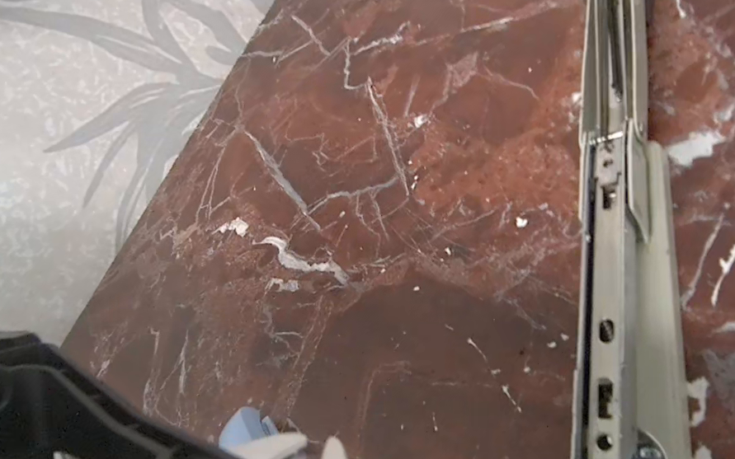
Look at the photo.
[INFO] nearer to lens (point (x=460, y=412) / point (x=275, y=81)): Point (x=460, y=412)
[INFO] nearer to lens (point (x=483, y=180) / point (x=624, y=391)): Point (x=624, y=391)
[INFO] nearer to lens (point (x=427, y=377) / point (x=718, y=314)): Point (x=718, y=314)
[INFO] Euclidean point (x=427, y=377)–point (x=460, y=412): 2.6 cm
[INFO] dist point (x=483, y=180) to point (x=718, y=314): 13.6 cm
